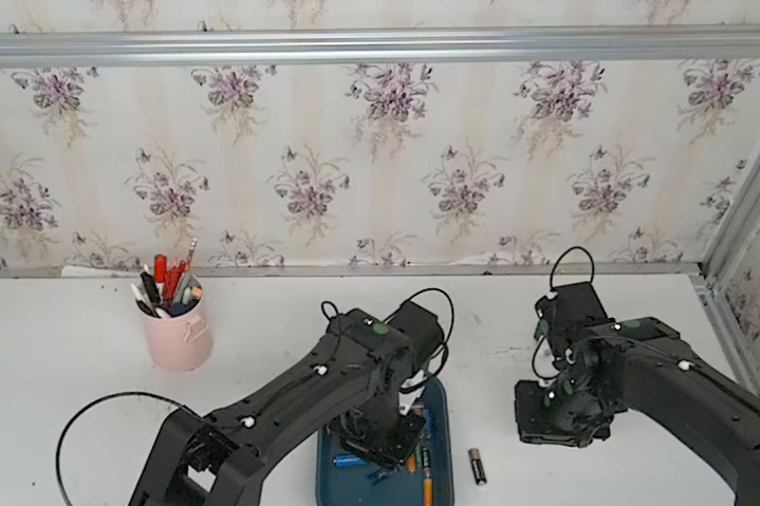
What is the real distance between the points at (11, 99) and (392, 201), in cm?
55.7
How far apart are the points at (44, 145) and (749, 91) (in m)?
0.97
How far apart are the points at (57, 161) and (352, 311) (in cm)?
57.3
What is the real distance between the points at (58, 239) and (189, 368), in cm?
32.6
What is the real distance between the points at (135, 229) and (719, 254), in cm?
92.7
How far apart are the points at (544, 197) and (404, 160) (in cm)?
23.4
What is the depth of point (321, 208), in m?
1.19
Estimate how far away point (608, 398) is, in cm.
69.8
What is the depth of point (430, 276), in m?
1.25
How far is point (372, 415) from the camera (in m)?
0.83
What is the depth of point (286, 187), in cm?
116.3
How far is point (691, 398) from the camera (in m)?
0.60
